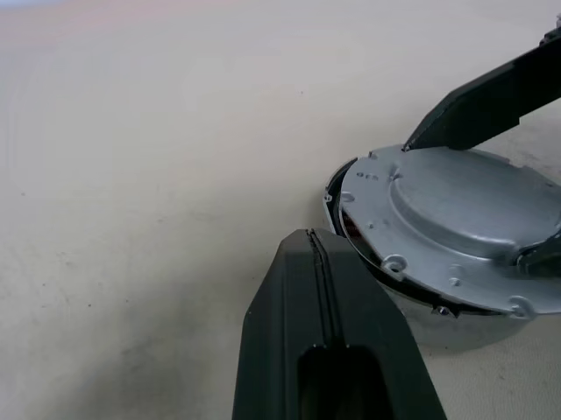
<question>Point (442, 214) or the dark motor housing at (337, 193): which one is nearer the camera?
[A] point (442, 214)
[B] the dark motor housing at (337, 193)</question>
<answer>A</answer>
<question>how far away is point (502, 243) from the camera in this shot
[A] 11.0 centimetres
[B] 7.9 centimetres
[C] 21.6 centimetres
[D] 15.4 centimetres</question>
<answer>A</answer>
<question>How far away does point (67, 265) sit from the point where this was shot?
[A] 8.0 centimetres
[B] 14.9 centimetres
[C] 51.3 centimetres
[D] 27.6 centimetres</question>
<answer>B</answer>
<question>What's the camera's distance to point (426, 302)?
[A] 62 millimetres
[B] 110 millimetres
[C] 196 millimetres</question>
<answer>B</answer>
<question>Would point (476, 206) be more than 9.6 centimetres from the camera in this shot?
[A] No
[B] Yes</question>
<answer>B</answer>
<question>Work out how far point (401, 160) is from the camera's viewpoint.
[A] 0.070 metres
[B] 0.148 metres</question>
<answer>B</answer>
